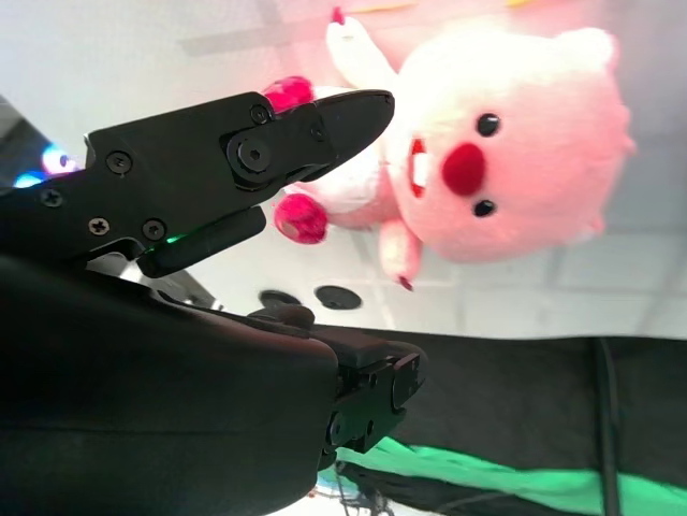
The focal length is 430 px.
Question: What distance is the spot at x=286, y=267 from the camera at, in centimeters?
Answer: 50.1

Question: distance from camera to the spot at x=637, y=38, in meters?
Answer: 0.218

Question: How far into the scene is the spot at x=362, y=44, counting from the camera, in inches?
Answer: 9.9

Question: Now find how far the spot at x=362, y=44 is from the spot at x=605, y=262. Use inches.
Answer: 11.0

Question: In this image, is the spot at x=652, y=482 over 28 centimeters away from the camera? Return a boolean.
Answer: True

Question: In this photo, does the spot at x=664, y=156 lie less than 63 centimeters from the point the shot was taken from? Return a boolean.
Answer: True

